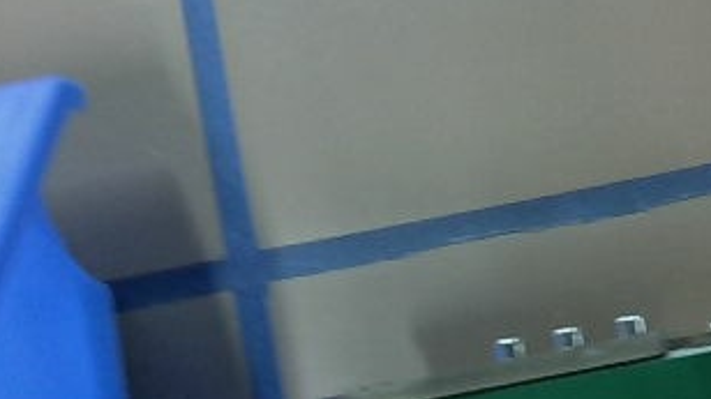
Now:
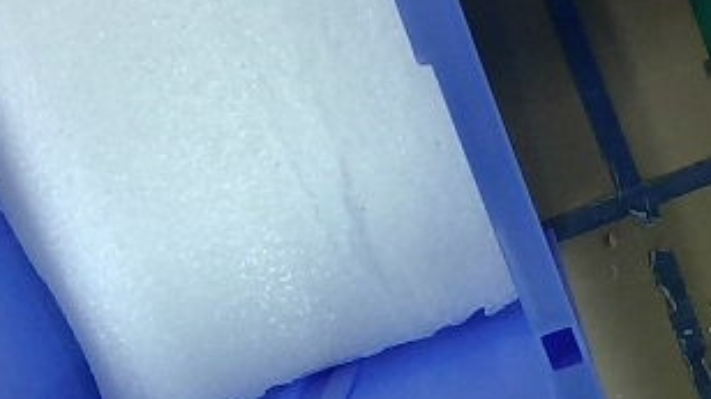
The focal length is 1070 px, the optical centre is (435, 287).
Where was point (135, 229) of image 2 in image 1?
out of view
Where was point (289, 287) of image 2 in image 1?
out of view
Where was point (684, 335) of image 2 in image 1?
out of view
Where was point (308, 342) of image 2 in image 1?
out of view
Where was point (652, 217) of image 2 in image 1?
out of view
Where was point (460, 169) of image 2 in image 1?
out of view
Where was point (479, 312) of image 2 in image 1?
out of view
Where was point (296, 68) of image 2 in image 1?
out of view
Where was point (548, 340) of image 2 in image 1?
out of view
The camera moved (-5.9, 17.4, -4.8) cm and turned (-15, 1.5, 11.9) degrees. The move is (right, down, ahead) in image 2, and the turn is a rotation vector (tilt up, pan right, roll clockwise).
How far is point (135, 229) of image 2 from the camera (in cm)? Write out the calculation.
In image 1: out of view, so can't triangulate
Depth by eye ≈ 38.3 cm
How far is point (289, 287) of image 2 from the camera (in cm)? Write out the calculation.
In image 1: out of view, so can't triangulate
Depth by eye ≈ 38.4 cm
